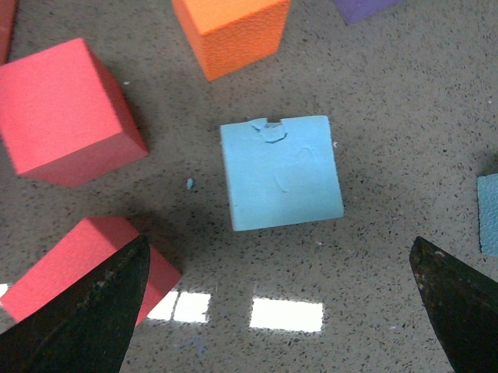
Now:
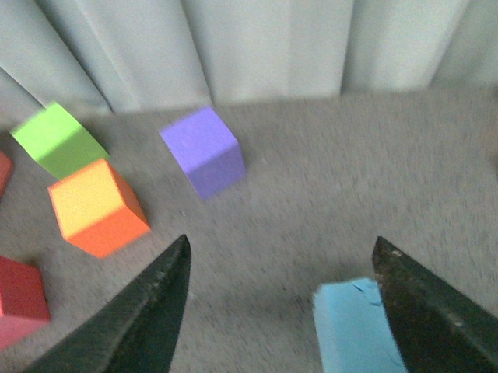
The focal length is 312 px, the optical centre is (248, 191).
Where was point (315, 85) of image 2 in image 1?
out of view
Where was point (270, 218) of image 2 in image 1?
[423, 69]
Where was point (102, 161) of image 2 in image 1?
out of view
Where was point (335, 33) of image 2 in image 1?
out of view
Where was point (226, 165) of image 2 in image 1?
out of view
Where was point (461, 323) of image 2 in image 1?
on the gripper
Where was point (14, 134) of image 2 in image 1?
out of view
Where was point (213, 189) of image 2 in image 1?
[361, 15]
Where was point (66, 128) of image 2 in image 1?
out of view
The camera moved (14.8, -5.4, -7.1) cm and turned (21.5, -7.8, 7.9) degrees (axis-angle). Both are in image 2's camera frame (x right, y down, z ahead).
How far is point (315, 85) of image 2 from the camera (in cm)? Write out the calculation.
Same point in image 1: out of view, so can't triangulate
Depth by eye ≈ 38.6 cm
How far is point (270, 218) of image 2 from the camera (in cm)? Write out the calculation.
Same point in image 1: (423, 69)
Lens distortion: small
Corrected for the turn = (423, 69) rotated by (-21.5, 7.8, -7.9) degrees = (454, 162)
Parallax in x = 454 - 270 = 184 px
Pixels from centre = 454 - 248 = 206 px
Depth = (focal length × move right - pixels from centre × move ahead) / parallax = (312 × 14.8 - 206 × (-7.1)) / 184 = (4617.6 - (-1462.6)) / 184 = 6080.2 / 184 = 33.0 cm
